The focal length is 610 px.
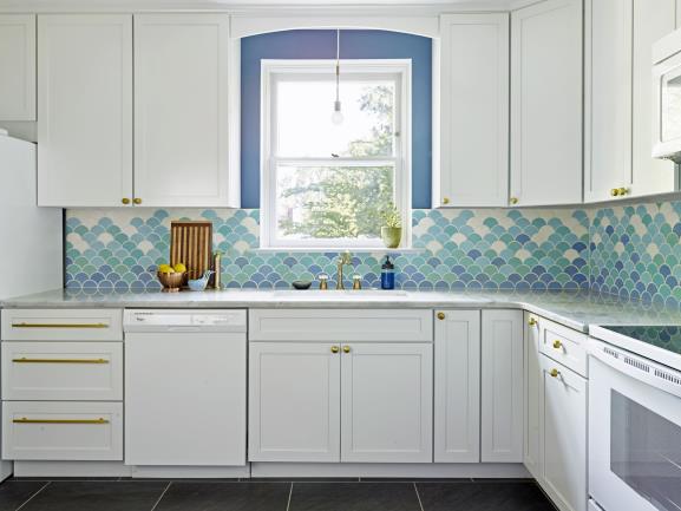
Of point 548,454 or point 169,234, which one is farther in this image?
point 169,234

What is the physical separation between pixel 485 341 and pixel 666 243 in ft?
3.05

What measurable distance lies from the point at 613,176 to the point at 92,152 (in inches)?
100

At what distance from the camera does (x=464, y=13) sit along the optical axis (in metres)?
3.23

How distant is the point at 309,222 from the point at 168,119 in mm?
999

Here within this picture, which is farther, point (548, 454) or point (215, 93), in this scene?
point (215, 93)

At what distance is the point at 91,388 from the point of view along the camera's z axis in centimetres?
295

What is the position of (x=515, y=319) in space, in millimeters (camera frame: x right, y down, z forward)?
(836, 305, 2945)

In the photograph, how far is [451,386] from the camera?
296cm

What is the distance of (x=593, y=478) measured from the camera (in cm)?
218

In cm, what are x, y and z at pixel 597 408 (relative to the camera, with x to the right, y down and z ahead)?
(89, 53, 213)

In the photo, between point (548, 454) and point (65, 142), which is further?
point (65, 142)

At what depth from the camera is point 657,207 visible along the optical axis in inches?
114

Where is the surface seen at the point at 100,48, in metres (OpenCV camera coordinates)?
(-1.26, -1.09, 3.22)

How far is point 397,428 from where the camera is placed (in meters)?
2.96

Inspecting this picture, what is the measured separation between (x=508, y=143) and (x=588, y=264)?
91cm

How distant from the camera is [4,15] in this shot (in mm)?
3217

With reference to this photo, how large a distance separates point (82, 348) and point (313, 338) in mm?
1112

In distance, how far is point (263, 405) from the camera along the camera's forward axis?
9.69 ft

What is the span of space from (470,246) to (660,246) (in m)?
1.01

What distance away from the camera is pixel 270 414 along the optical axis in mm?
2957
